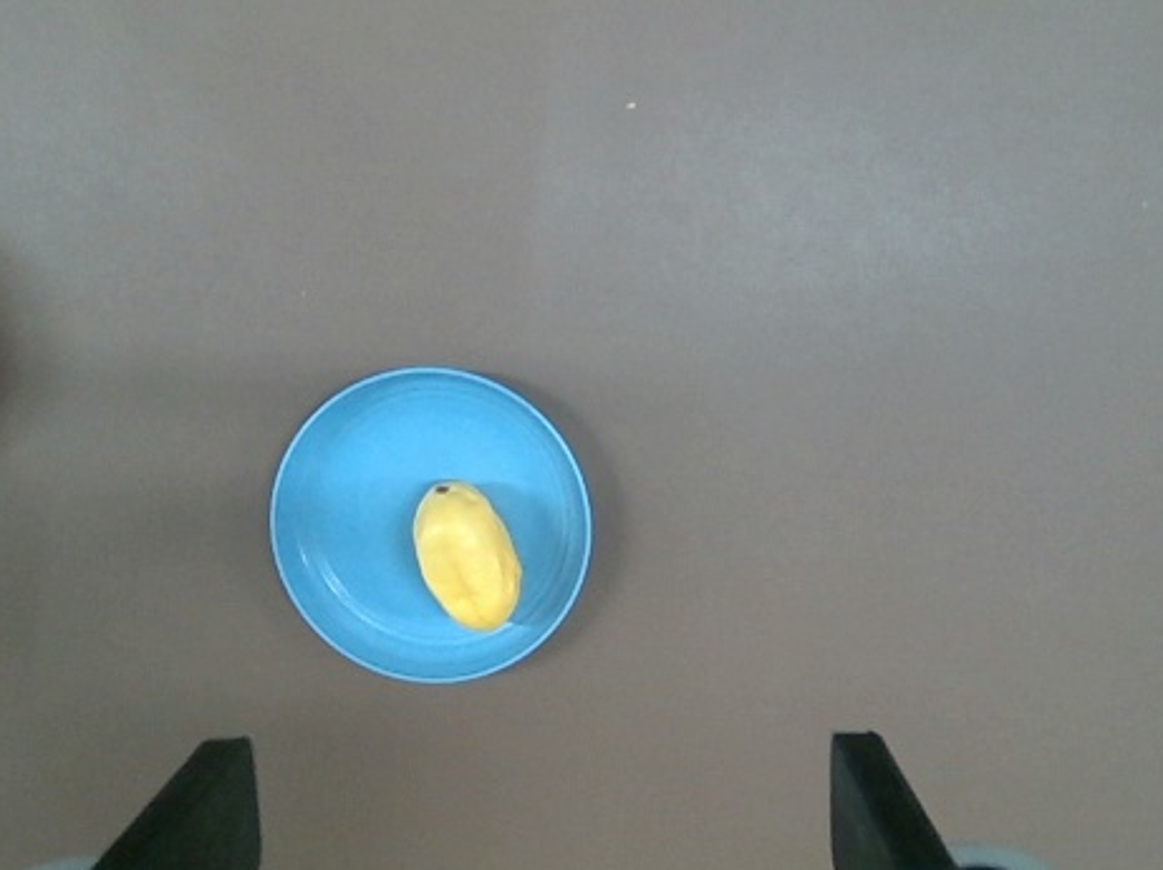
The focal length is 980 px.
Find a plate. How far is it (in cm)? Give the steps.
Location: (339, 596)
Edges: (271, 525), (591, 525)
Apparent size = 591 - 271 = 320 px
Actual size ≈ 19.9 cm
Distance from the camera = focal length * actual size / apparent size = 980 * 19.9 / 320 = 60.9 cm
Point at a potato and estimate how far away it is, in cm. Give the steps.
Location: (467, 556)
Edges: (437, 484), (495, 629)
Apparent size = sqrt((495 - 437)^2 + (629 - 484)^2) = 156 px
Actual size ≈ 9.2 cm
Distance from the camera = focal length * actual size / apparent size = 980 * 9.2 / 156 = 57.8 cm
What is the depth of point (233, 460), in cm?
62.1
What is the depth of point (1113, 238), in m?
0.587
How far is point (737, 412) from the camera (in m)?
0.606
